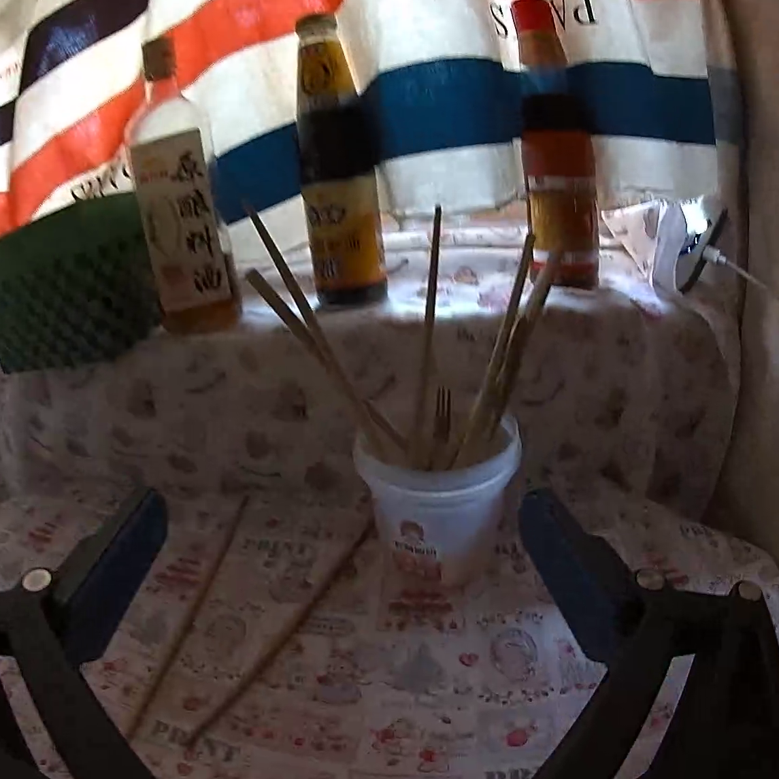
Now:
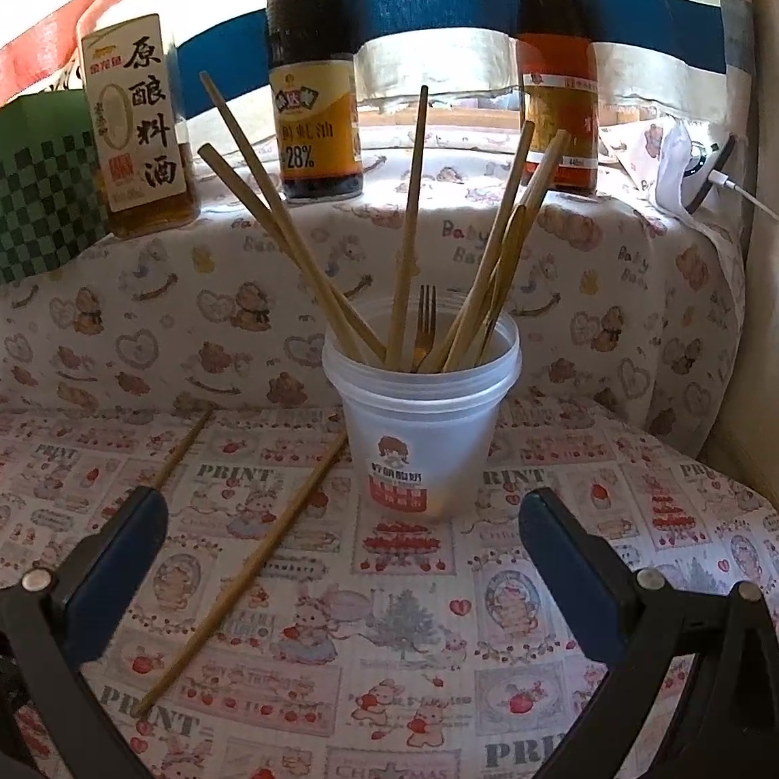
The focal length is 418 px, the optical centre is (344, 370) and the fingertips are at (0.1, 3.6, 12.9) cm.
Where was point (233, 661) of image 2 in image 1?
[272, 701]
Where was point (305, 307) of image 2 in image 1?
[339, 404]
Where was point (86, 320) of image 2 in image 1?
[140, 406]
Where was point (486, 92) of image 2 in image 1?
[493, 207]
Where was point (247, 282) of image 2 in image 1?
[287, 380]
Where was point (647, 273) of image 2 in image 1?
[644, 355]
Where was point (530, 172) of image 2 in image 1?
[533, 278]
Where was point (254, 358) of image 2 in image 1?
[293, 446]
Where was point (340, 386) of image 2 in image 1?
[366, 477]
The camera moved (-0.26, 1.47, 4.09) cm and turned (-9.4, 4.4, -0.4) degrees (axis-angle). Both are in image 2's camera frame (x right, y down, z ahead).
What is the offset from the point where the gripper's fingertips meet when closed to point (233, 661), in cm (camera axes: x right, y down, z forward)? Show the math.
Same point in image 1: (272, 701)
Lens distortion: too large to triangulate
Depth ≈ 15.4 cm
Right of the camera ≈ -5.2 cm
Down from the camera ≈ 13.5 cm
From the fingertips = (right, down, depth) - fingertips = (-5.2, 13.5, 15.4) - (0.1, 3.6, 12.9) = (-5.3, 9.9, 2.5) cm
Is that point where the fingertips would close? no
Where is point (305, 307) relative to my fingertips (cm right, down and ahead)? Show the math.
Same point in image 1: (339, 404)
Lens distortion: small
Corrected for the turn = (339, 404) rotated by (9.4, -4.4, 0.4) degrees = (307, 335)
Disparity in y = 335 - 307 = 28 px
Pixels from centre = 335 - 370 = -35 px
Depth = (focal length × move down - pixels from centre × move ahead) / disparity = (418 × 1.47 - (-35) × 4.09) / 28 = (614.46 - (-143.15)) / 28 = 757.61 / 28 = 27.1 cm
Right of the camera = (x - centre x) × depth / focal length = (305 - 344) × 27.1 / 418 = -2.5 cm
Down from the camera = (y - centre y) × depth / focal length = (307 - 370) × 27.1 / 418 = -4.1 cm
From the fingertips = (right, down, depth) - fingertips = (-2.5, -4.1, 27.1) - (0.1, 3.6, 12.9) = (-2.6, -7.7, 14.2) cm
Is that point where the fingertips would close? no
